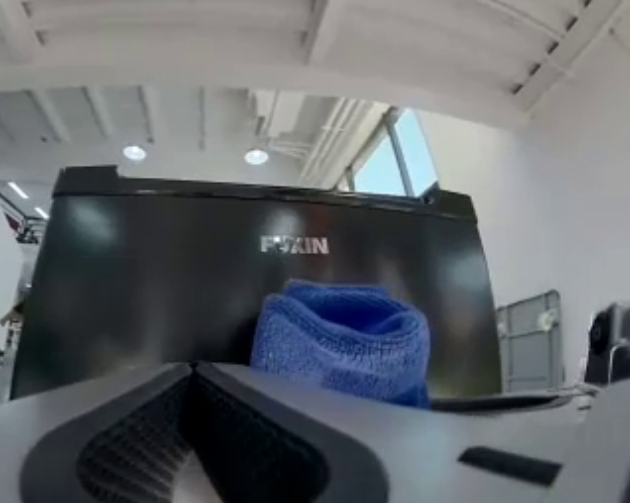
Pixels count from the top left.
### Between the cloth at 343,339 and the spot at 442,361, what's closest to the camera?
the cloth at 343,339

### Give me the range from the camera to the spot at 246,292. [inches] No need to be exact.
~8 in

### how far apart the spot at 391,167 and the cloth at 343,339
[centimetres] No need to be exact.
~547 cm

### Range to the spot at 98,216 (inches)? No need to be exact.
~7 in

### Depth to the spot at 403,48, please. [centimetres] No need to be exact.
~195 cm

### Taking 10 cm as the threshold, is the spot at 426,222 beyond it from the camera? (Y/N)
Y

